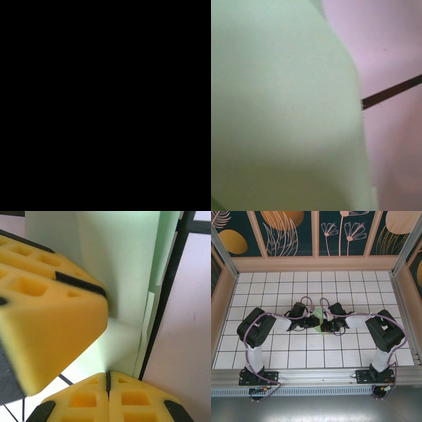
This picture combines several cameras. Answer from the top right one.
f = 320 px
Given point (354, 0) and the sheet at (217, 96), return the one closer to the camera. sheet at (217, 96)
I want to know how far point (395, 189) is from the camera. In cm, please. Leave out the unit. 12.4
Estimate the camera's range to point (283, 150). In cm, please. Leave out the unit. 8.7
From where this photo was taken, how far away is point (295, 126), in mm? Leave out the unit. 90
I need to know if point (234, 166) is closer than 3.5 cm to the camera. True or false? false
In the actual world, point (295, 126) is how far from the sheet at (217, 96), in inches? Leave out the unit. 0.9
